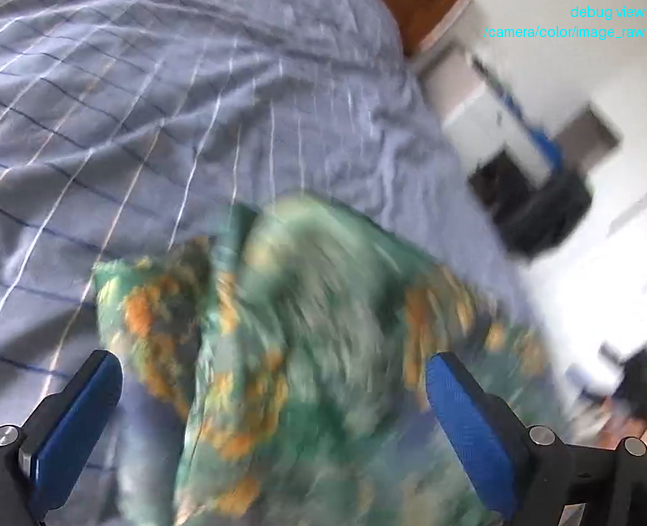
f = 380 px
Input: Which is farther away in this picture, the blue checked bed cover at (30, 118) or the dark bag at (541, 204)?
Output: dark bag
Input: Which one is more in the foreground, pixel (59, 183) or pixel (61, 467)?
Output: pixel (61, 467)
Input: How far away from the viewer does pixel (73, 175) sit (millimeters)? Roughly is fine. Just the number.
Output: 247
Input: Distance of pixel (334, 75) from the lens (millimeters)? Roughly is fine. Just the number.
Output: 834
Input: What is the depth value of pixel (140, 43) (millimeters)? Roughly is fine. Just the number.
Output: 394
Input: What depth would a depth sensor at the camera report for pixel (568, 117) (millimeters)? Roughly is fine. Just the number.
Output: 2295
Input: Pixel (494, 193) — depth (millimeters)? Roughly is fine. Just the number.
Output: 2192
